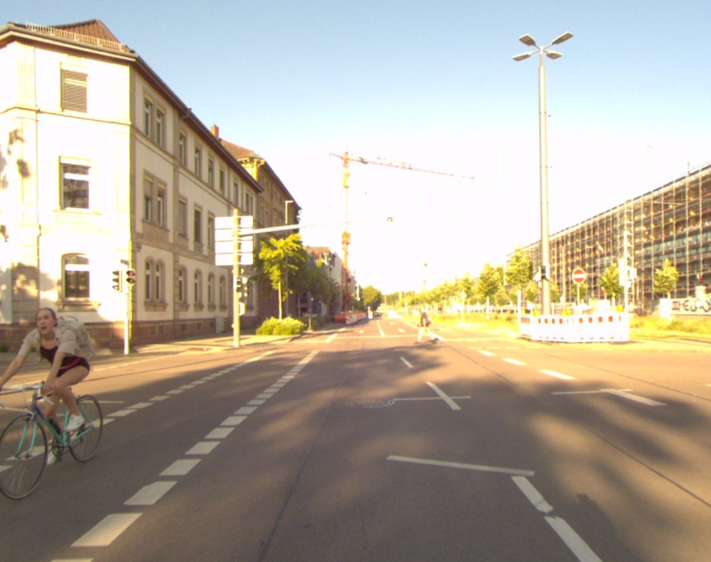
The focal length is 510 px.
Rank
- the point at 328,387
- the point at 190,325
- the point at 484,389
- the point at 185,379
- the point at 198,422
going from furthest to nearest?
the point at 190,325, the point at 185,379, the point at 328,387, the point at 484,389, the point at 198,422

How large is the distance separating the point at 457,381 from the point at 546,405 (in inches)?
120

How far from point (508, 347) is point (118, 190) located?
1696cm

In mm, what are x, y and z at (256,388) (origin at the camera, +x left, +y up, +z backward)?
(2083, -2310, -10804)

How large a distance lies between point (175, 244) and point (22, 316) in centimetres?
813

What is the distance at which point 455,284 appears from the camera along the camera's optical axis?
63105 millimetres

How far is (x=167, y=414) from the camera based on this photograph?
26.9 ft

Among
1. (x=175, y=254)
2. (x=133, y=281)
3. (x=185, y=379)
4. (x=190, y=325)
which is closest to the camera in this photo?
(x=185, y=379)

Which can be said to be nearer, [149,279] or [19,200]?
[19,200]

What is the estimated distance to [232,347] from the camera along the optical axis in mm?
23051

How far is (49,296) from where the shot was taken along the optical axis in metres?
20.3

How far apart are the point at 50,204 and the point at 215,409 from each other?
16.1 meters

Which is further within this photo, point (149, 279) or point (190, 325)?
point (190, 325)

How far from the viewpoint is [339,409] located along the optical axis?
8244 mm

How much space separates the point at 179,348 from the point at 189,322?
6.69m

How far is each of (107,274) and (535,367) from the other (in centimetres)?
1707

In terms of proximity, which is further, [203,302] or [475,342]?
[203,302]

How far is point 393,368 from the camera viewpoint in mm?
13778

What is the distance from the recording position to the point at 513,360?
48.8ft

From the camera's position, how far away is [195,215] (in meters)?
30.2

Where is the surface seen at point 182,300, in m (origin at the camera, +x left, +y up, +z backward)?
(9.48, -1.18, -28.41)

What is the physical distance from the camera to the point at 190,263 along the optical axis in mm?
29062

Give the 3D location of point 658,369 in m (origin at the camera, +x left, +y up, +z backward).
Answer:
(-7.21, -2.13, -11.79)
